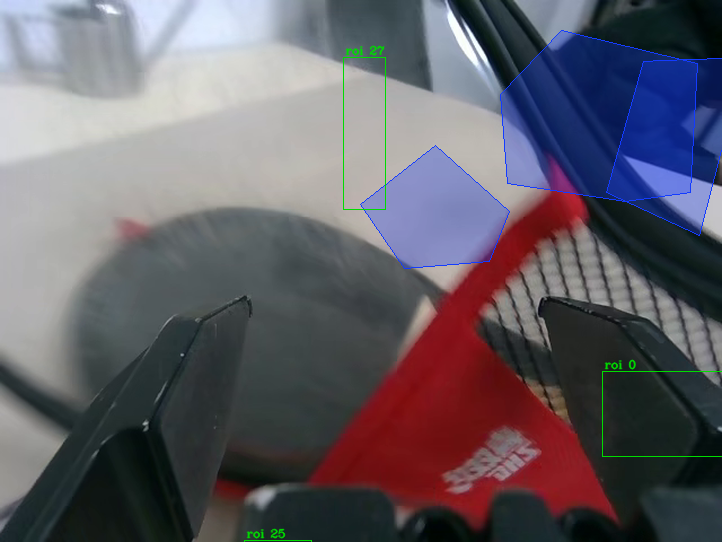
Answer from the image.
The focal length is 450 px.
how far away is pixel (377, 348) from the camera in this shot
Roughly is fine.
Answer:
0.22 m
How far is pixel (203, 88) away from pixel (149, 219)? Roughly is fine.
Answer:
0.28 m
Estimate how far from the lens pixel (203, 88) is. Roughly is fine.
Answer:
0.49 m
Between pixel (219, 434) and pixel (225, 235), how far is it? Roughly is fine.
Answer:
0.21 m
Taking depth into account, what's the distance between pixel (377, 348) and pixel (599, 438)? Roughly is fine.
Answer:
0.14 m
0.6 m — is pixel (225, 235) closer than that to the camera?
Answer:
yes
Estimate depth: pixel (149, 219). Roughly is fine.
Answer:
0.28 m
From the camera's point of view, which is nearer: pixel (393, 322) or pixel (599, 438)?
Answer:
pixel (599, 438)
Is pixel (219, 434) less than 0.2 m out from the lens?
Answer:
yes
